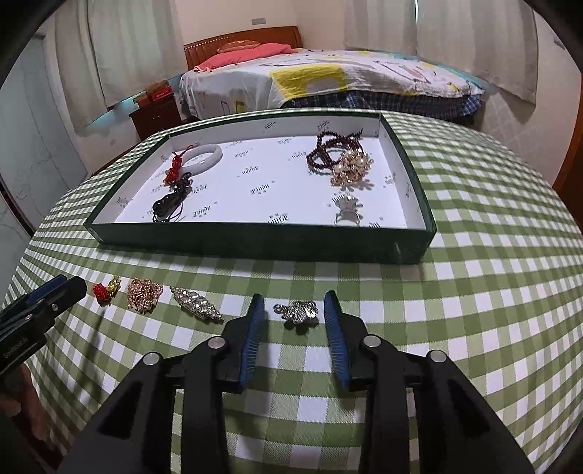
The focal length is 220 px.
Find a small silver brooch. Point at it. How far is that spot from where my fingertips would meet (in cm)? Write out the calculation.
Where the fingertips would meet: pixel (296, 306), depth ≈ 12.9 cm
Small silver brooch: pixel (298, 311), depth ≈ 12.2 cm
Forward = object depth − fingertip depth = 12.2 − 12.9 = -0.7 cm
Right of the fingertips ≈ 0.1 cm
Down from the fingertips ≈ 0.1 cm
Total distance = √(forward² + right² + down²) = √((-0.7)² + 0.1² + 0.1²) = 0.7 cm
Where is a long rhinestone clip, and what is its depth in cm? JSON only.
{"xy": [196, 308], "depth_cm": 12.7}
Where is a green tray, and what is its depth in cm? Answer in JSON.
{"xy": [255, 244], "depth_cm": 14.3}
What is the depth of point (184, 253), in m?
0.168
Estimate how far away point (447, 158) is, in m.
0.228
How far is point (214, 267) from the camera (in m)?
0.156
